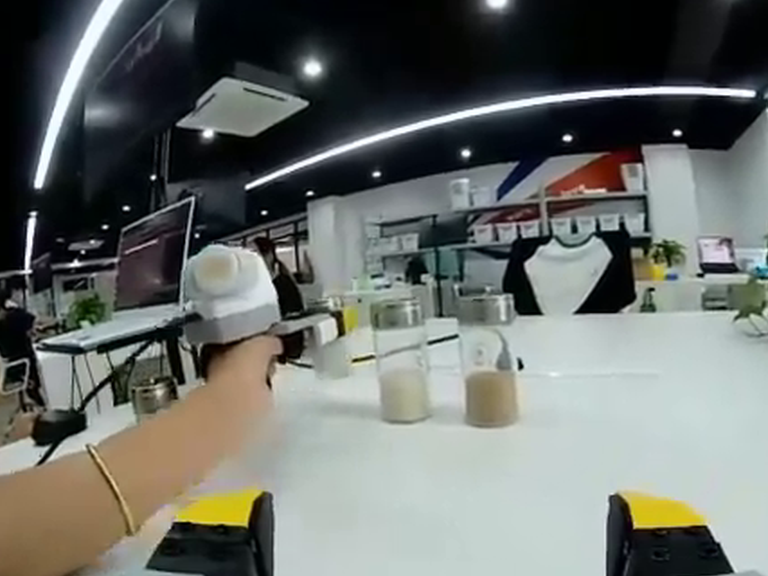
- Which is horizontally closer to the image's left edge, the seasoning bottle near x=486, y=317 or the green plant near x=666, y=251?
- The seasoning bottle
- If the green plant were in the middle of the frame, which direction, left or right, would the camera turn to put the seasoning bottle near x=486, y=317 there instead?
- Left
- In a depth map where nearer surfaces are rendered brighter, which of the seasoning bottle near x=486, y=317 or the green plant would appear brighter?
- The seasoning bottle
